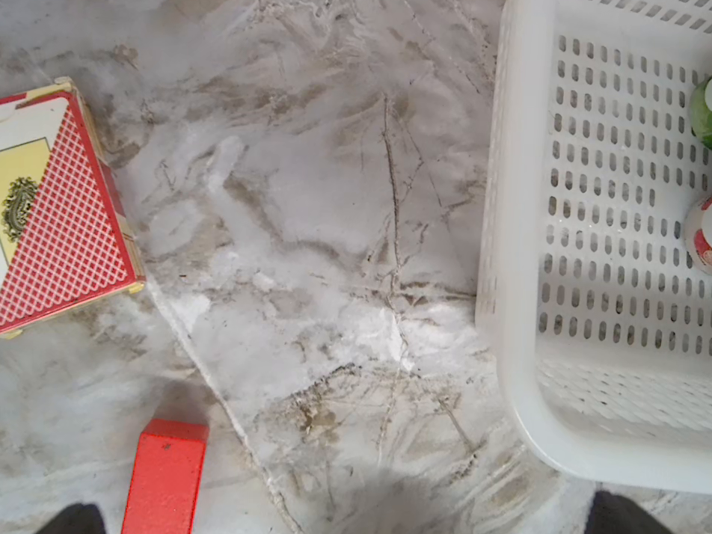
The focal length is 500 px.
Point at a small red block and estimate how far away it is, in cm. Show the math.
Pixel: (164, 488)
Opposite edges: (128, 498), (195, 510)
Size in pixels = √((195 − 128)² + (510 − 498)²) = 68 px
Real size ≈ 2.8 cm
Depth = focal length × real size ÷ size in pixels = 500 × 2.8 ÷ 68 = 20.6 cm
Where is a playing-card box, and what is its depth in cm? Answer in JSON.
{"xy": [19, 170], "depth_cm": 22.1}
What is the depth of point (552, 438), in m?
0.170
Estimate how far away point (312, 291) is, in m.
0.262
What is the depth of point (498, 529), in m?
0.269
